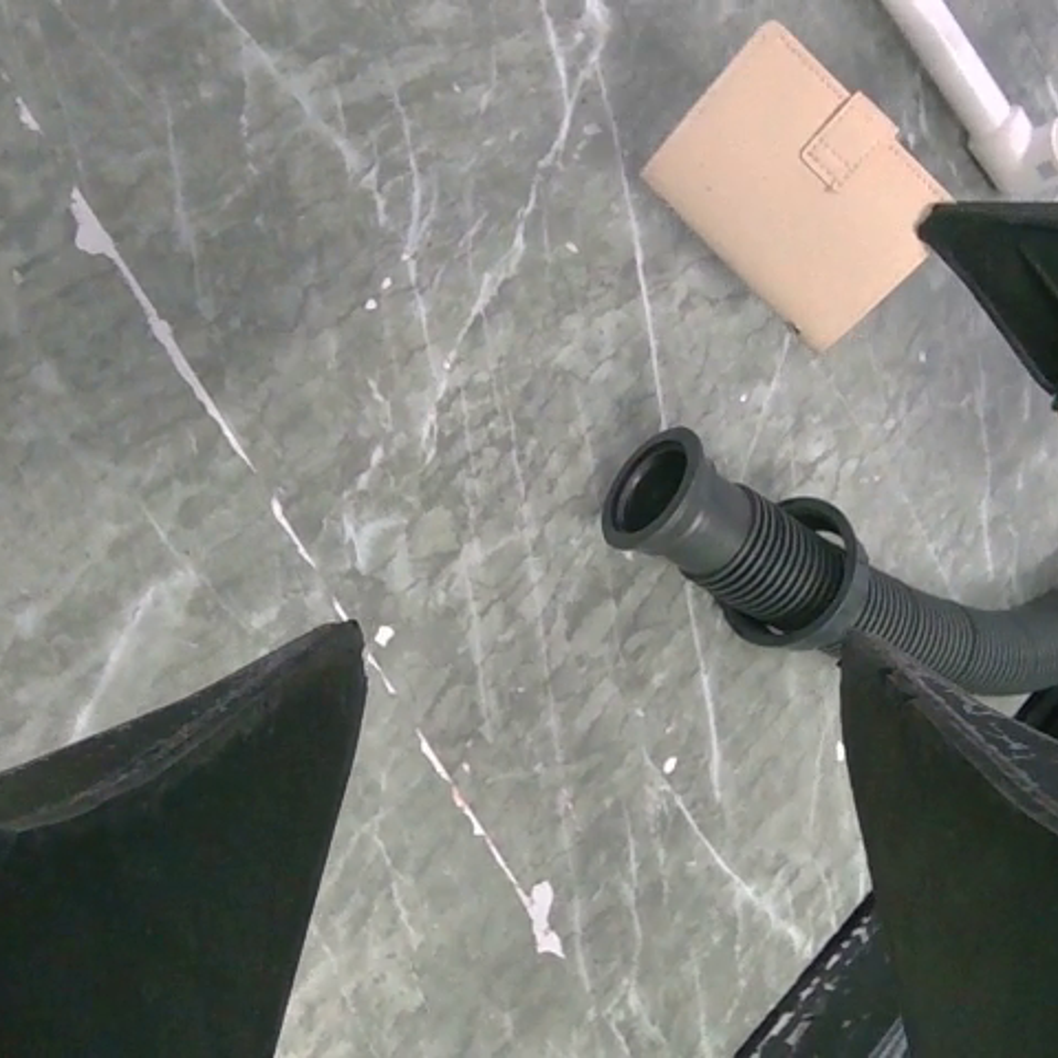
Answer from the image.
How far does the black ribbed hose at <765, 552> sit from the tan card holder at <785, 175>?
Approximately 147 millimeters.
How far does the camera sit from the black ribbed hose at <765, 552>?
Roughly 386 millimeters from the viewpoint.
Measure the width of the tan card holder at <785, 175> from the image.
roughly 104 millimeters
